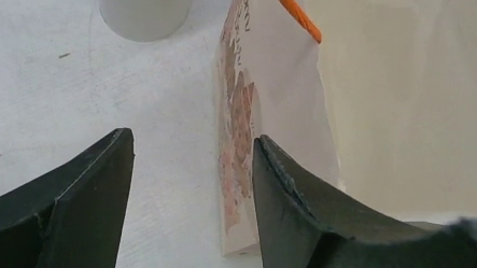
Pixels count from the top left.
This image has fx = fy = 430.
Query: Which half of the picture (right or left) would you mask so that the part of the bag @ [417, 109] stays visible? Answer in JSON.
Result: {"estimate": "left"}
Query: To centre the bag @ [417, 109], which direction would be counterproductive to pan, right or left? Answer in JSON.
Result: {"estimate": "left"}
